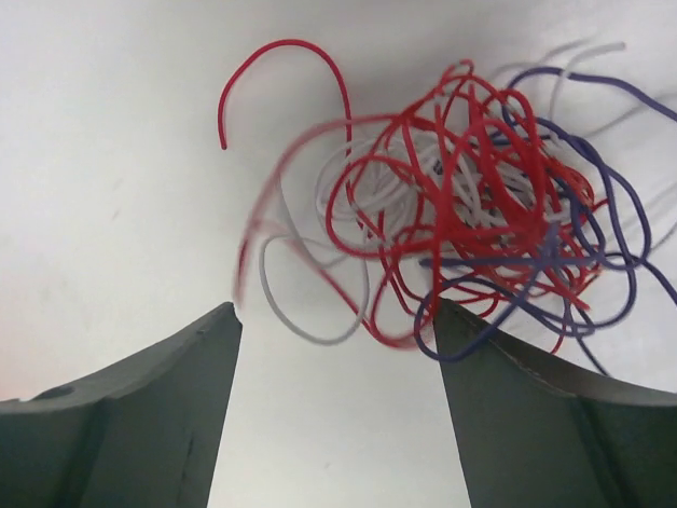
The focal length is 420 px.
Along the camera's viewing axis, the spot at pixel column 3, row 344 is 28.7 centimetres out.
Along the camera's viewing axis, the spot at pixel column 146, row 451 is 7.7 centimetres out.
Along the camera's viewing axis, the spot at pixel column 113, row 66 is 17.4 centimetres out.
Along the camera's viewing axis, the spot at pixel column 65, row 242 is 22.7 centimetres out.
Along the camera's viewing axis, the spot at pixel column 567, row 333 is 16.5 centimetres out.
